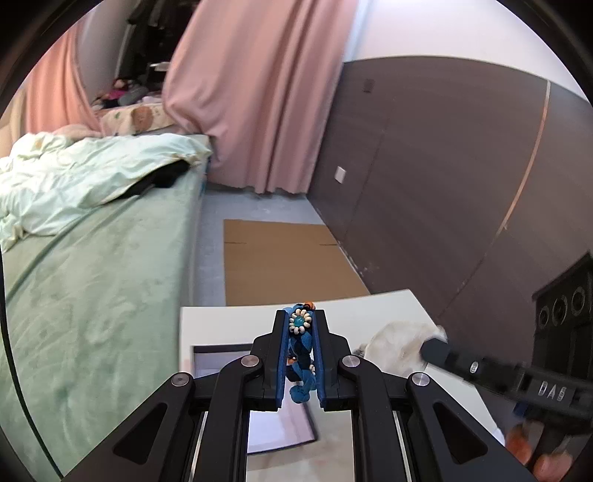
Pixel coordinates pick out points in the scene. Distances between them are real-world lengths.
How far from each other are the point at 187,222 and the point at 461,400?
674mm

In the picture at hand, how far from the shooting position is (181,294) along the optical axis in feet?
1.14

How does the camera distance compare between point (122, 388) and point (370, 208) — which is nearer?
point (122, 388)

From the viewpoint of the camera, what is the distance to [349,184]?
1.28m

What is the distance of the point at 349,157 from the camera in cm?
126.2

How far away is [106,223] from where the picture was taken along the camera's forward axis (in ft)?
1.26

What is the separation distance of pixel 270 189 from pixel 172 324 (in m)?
1.50

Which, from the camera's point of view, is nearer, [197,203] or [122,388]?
[122,388]

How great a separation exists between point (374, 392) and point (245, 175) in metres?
1.69

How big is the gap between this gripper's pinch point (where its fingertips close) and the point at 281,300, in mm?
832

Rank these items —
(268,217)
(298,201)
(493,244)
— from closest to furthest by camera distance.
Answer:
(493,244)
(268,217)
(298,201)

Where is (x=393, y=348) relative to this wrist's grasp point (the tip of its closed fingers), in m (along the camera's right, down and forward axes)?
(0.065, 0.027, 0.007)

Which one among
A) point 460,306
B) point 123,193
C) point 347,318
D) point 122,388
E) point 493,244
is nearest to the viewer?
point 122,388

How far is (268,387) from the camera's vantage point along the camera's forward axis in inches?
2.72

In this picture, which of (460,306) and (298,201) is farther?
(298,201)

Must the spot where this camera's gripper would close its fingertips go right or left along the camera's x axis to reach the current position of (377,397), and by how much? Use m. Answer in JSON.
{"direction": "right", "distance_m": 0.025}

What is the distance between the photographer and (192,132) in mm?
1187

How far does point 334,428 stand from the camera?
213 mm

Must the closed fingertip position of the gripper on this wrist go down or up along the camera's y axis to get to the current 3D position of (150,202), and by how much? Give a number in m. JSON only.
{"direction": "up", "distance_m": 0.183}

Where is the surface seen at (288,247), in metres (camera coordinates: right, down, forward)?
(-0.055, -0.058, 1.255)

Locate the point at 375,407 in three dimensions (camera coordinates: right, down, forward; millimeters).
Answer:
(23, 45, 55)

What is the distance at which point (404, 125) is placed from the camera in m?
0.83

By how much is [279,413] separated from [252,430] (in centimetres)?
3.7

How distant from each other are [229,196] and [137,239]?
1285 mm

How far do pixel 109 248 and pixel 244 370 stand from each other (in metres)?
0.45

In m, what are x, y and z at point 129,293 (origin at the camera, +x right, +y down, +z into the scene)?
(-0.265, 0.055, 0.285)

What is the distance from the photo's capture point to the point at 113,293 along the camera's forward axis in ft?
0.89
